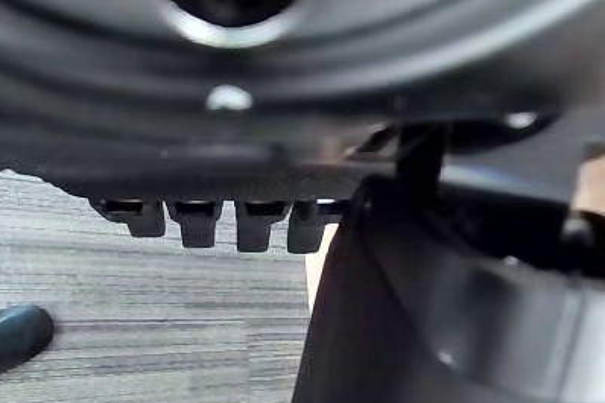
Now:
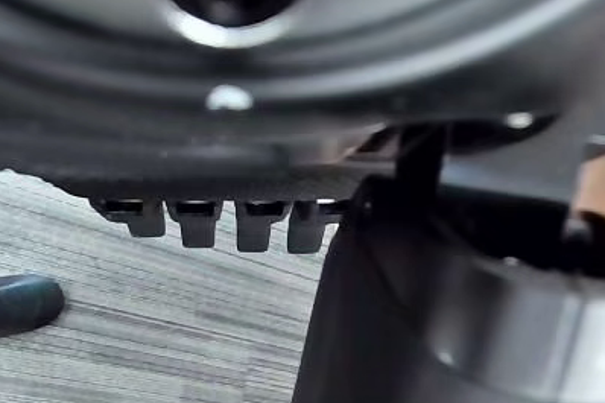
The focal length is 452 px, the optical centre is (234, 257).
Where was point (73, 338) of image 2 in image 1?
[72, 358]
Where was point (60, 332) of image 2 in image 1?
[57, 355]
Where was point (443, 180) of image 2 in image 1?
on the gripper
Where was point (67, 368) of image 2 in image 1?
[73, 388]
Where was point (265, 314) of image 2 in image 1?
[252, 290]
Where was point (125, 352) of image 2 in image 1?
[125, 358]
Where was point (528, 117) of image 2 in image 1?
on the gripper
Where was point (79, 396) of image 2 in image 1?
out of view
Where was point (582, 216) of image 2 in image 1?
on the gripper
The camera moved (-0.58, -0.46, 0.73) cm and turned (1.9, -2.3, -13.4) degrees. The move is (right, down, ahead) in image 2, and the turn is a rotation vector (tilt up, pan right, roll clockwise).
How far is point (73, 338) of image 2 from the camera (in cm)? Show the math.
Same point in image 1: (72, 358)
Lens distortion: small
Corrected for the turn = (72, 358) rotated by (-1.9, 2.3, 13.4) degrees = (71, 334)
Parallax in y = 334 − 338 = -4 px, too small to triangulate
Estimated depth ≈ 54.0 cm
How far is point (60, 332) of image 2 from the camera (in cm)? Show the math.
Same point in image 1: (57, 355)
Lens distortion: small
Corrected for the turn = (57, 355) rotated by (-1.9, 2.3, 13.4) degrees = (57, 328)
Parallax in y = 328 − 332 = -4 px, too small to triangulate
Estimated depth ≈ 53.2 cm
